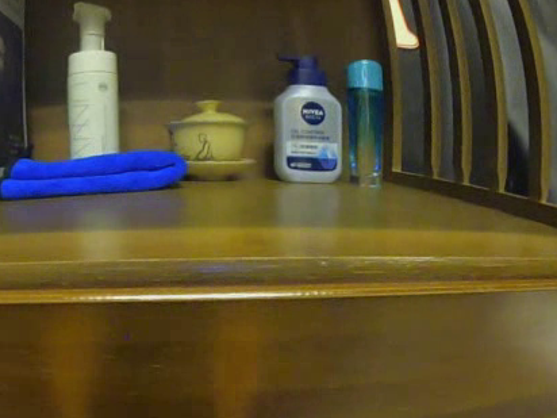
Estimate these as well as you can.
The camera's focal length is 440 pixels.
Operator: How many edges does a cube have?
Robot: A cube has twelve edges.
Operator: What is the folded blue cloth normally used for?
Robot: A cloth like that is normally used for wiping or drying things.
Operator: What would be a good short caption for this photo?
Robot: Toiletries and a lidded cup on a wooden surface
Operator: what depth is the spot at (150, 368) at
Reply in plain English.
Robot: About 4.7 inches from the camera.
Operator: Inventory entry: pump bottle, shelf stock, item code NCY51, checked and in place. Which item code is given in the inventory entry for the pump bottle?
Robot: NCY51
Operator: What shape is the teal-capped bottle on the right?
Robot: Tall and cylindrical
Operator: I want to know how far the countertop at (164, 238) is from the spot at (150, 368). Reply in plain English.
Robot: That's roughly 2.1 inches.
